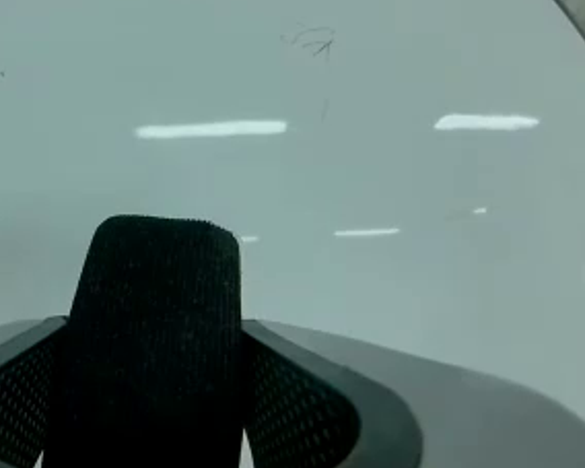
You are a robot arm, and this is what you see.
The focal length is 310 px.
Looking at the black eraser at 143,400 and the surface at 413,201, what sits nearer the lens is the black eraser at 143,400.
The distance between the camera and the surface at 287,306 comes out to 21.0 centimeters.
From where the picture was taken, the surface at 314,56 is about 26.4 centimeters away.
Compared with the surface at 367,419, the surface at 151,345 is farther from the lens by 2.5 centimeters.
